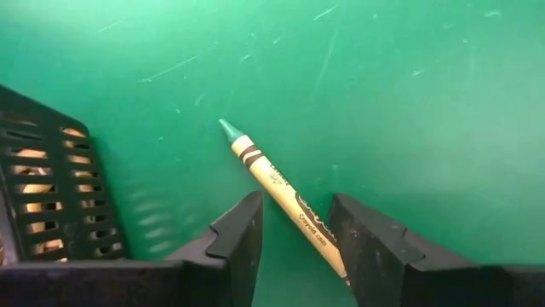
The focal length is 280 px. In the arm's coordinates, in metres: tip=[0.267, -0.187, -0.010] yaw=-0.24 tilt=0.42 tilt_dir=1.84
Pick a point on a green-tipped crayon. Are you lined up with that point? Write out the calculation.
Green-tipped crayon: at (272, 174)
Going straight down, the gripper lands at: (300, 204)
Error right in the image ≈ -0.010 m
Error up in the image ≈ 0.012 m
Image right, in the arm's axes = (cos(yaw), sin(yaw)) = (cos(-0.24), sin(-0.24)) = (0.971, -0.238)
Image up, in the arm's axes = (-sin(yaw), cos(yaw)) = (0.238, 0.971)
Move = error right × image right + error up × image up = -0.010 × (0.971, -0.238) + 0.012 × (0.238, 0.971) = (-0.007, 0.014) m
Goal = tip + move = (0.267, -0.187) + (-0.007, 0.014) = (0.260, -0.173) m
Distance to move = √((-0.007)² + 0.014²) = 0.016 m
Lined up (within 0.02 m)? 0.016 < 0.02, so yes
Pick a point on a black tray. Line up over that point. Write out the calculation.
Black tray: at (51, 196)
Going straight down, the gripper lands at: (300, 204)
Error right in the image ≈ -0.089 m
Error up in the image ≈ 0.004 m
Image right, in the arm's axes = (cos(yaw), sin(yaw)) = (cos(-0.24), sin(-0.24)) = (0.971, -0.238)
Image up, in the arm's axes = (-sin(yaw), cos(yaw)) = (0.238, 0.971)
Move = error right × image right + error up × image up = -0.089 × (0.971, -0.238) + 0.004 × (0.238, 0.971) = (-0.085, 0.025) m
Goal = tip + move = (0.267, -0.187) + (-0.085, 0.025) = (0.182, -0.162) m
Distance to move = √((-0.085)² + 0.025²) = 0.089 m
Lined up already (within 0.02 m)? 0.089 ≥ 0.02, so no
